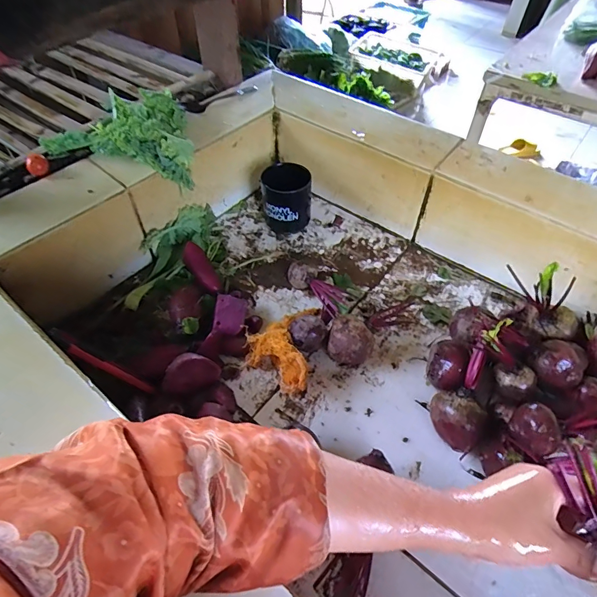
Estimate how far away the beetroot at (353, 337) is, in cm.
52.7
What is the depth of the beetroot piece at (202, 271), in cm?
61.2
